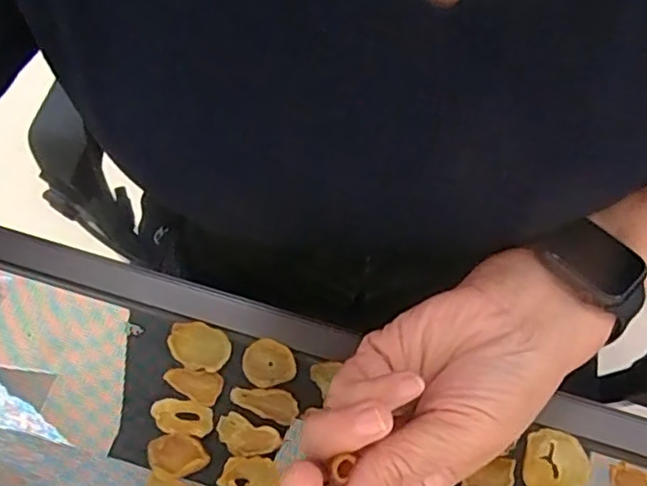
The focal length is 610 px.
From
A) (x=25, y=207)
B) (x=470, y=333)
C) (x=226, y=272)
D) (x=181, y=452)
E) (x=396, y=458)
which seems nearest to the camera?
(x=396, y=458)

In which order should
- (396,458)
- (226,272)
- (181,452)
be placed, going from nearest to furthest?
(396,458)
(181,452)
(226,272)

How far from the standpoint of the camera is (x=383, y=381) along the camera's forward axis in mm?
236

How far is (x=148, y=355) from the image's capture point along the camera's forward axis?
0.56m

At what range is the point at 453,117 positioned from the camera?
392 millimetres

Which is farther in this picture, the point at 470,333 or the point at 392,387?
the point at 470,333

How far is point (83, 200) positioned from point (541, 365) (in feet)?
1.13

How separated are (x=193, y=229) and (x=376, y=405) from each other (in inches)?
9.37

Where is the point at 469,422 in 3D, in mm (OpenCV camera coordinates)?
(56, 69, 234)

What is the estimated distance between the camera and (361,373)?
25.7 centimetres

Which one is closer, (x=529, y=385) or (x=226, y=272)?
(x=529, y=385)

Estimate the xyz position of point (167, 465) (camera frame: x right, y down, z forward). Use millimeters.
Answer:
(-77, 111, 304)

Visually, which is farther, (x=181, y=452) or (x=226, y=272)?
(x=226, y=272)

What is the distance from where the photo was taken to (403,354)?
0.26 m

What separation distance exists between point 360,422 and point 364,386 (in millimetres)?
16

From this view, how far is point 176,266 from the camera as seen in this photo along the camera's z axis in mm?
424

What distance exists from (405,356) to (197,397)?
11.6 centimetres

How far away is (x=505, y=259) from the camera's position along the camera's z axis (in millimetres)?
288

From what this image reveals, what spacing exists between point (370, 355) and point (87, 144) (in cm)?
32.4

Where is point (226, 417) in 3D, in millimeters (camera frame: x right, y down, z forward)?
(-50, 90, 315)

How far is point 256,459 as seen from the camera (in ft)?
0.99

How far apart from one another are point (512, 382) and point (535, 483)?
0.285 feet

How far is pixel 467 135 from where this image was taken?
15.45 inches
